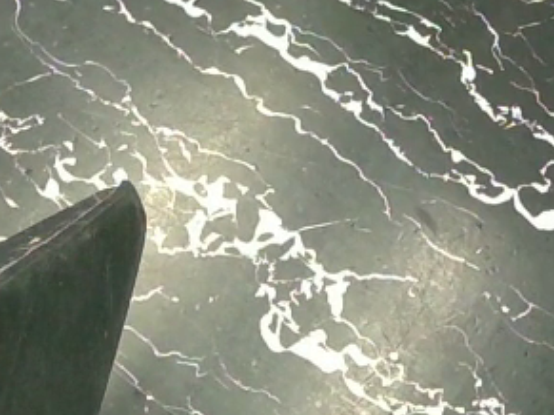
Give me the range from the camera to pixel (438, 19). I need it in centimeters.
From where the picture was taken, pixel (438, 19) is about 45.7 cm away.
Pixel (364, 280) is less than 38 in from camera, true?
yes
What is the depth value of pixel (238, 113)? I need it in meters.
The z-distance from the camera to pixel (238, 113) is 0.420 m.
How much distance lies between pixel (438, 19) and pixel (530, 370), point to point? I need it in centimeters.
In the real scene, pixel (438, 19) and pixel (530, 370) are separated by 21.8 cm, point to point.
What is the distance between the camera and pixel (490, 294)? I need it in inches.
Looking through the camera, pixel (490, 294) is about 16.8 in away.
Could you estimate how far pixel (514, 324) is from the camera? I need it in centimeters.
Pixel (514, 324) lies at roughly 42.6 cm from the camera.
